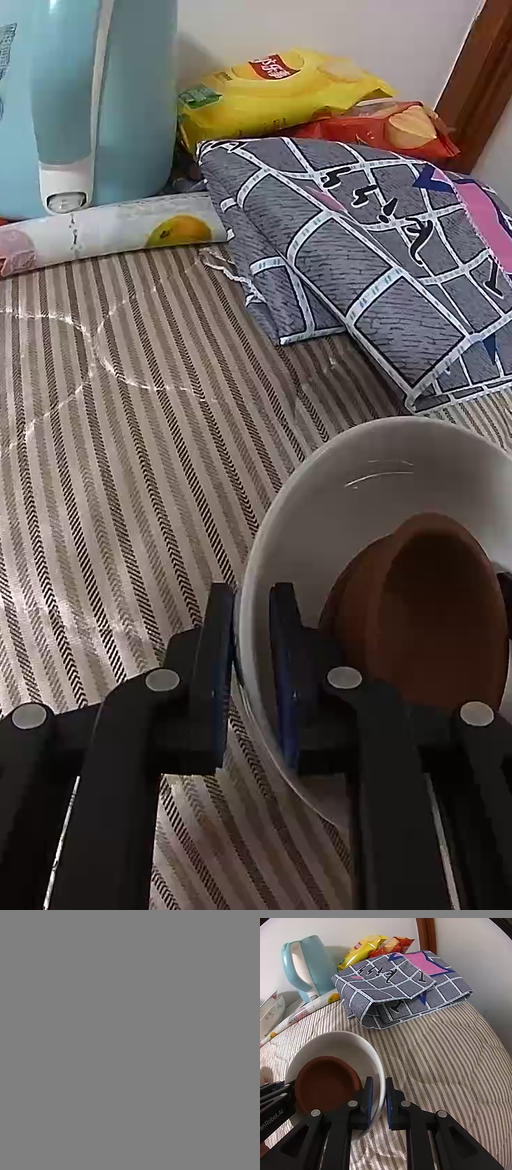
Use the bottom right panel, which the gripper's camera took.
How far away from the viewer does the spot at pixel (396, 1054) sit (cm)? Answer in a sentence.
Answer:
The spot at pixel (396, 1054) is at a depth of 17.0 centimeters.
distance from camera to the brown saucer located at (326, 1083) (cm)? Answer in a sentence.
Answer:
Seen from the camera, the brown saucer located at (326, 1083) lies at a depth of 11.2 centimeters.
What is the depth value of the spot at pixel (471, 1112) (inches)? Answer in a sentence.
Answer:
From the viewpoint of this photo, the spot at pixel (471, 1112) is 4.1 inches away.
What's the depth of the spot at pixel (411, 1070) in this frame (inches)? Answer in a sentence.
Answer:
The distance between the lens and the spot at pixel (411, 1070) is 6.0 inches.
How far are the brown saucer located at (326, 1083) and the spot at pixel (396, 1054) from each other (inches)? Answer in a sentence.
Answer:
The vector from the brown saucer located at (326, 1083) to the spot at pixel (396, 1054) has a length of 4.0 inches.
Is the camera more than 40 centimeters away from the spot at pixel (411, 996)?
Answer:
No
